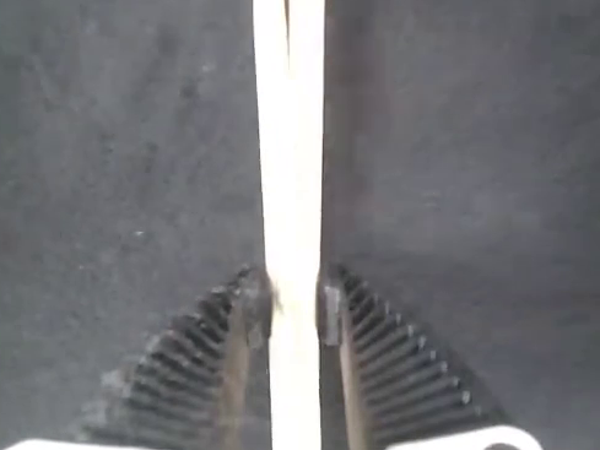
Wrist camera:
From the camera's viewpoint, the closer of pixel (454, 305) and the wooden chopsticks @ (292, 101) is the wooden chopsticks @ (292, 101).
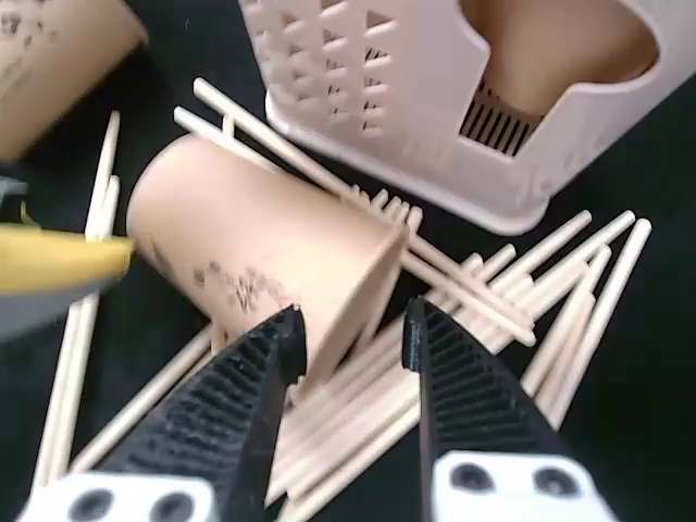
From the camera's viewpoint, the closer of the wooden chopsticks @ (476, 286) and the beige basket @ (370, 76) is the beige basket.
